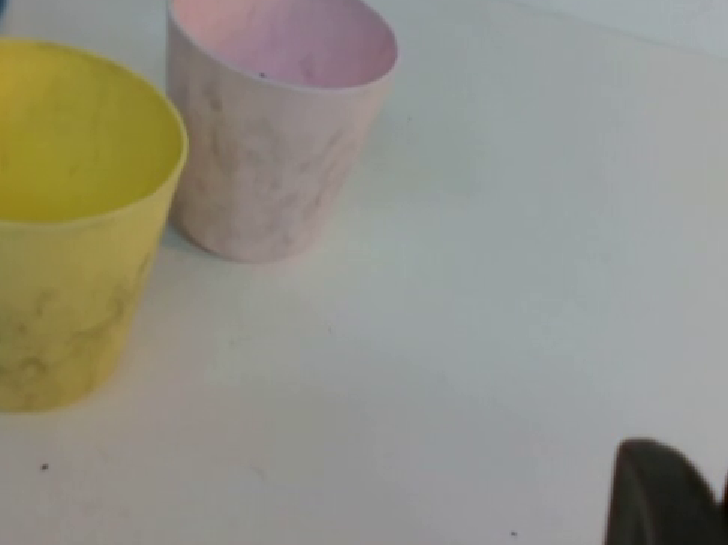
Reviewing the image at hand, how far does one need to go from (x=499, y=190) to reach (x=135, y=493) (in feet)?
0.782

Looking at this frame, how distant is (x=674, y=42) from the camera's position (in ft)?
2.057

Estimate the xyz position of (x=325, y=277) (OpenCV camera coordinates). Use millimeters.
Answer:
(-15, 2, 352)

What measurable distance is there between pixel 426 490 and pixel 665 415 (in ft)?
0.381

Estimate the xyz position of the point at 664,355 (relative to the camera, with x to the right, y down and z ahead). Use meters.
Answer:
(0.125, 0.035, 0.384)

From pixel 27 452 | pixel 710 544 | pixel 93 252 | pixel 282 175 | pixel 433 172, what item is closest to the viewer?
pixel 710 544

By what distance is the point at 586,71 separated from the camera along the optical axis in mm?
554

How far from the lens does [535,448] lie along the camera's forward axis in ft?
1.067

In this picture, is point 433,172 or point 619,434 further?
point 433,172

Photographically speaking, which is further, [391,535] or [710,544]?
[391,535]

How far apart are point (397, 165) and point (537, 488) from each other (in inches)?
6.75

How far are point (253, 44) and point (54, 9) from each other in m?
0.149

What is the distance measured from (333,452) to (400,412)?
0.032m

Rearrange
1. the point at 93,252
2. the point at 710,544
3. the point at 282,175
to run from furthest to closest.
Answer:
the point at 282,175 > the point at 93,252 > the point at 710,544

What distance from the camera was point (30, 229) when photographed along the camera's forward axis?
20.6 cm

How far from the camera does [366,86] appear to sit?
293mm

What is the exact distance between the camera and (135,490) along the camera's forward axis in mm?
264

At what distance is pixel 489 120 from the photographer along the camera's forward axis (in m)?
0.477

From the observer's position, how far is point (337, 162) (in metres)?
0.318

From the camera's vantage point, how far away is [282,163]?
1.001ft

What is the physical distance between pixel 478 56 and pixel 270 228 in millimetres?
245

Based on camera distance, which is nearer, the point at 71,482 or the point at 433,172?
the point at 71,482

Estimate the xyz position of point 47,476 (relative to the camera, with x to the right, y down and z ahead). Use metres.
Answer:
(-0.091, 0.059, 0.258)
